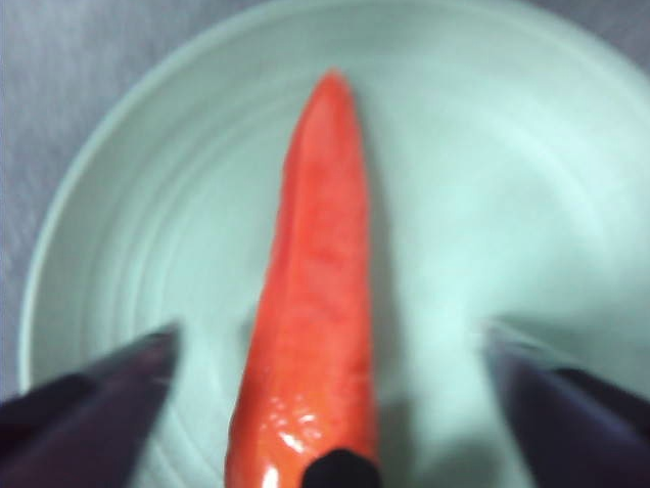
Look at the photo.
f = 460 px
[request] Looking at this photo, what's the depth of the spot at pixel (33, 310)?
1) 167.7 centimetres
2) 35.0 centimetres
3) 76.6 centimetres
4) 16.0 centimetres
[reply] 4
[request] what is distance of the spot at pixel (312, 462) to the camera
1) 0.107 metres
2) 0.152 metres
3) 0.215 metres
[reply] 1
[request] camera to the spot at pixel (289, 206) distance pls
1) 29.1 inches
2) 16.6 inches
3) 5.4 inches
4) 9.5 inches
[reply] 3
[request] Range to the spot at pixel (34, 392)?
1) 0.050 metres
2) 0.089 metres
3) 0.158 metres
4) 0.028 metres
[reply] 2
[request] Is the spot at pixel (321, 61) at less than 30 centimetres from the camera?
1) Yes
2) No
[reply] 1
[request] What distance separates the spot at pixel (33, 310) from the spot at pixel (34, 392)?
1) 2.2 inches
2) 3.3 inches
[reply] 2
